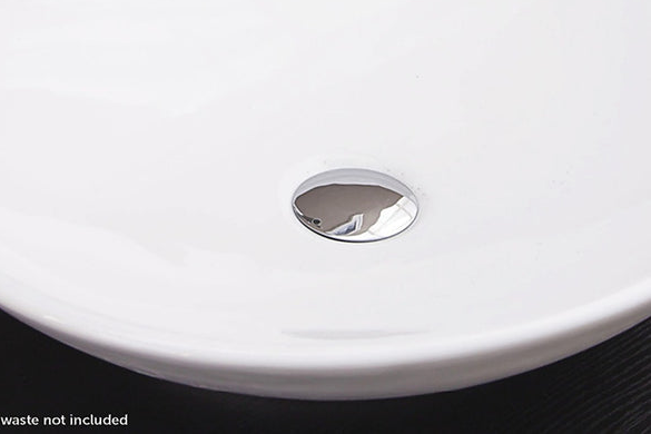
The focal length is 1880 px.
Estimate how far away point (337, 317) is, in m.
0.87
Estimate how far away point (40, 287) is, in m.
0.81
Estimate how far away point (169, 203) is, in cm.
96.6
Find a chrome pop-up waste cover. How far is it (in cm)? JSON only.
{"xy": [354, 205], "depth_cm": 101.3}
